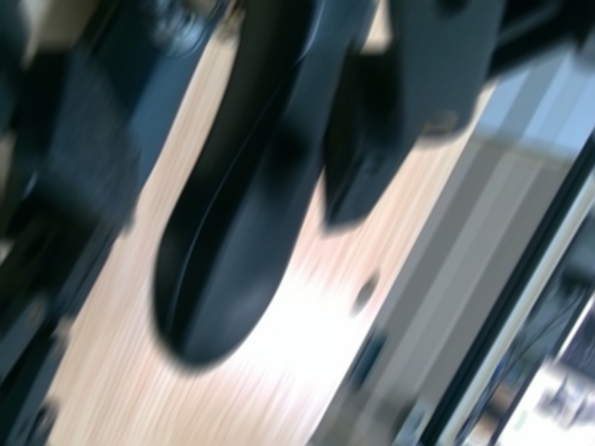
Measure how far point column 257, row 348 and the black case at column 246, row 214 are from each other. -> approximately 26.8 cm
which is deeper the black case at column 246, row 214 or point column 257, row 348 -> point column 257, row 348
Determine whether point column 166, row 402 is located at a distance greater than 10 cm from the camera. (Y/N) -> Y
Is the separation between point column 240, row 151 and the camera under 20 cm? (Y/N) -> Y
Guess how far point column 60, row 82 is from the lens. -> approximately 6.7 cm
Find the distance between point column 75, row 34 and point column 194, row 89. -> approximately 5.9 cm
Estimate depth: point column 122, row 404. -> approximately 24.1 cm
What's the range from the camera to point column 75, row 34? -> approximately 14.0 cm
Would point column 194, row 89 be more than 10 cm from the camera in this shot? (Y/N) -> Y
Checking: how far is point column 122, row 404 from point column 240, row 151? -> approximately 21.3 cm
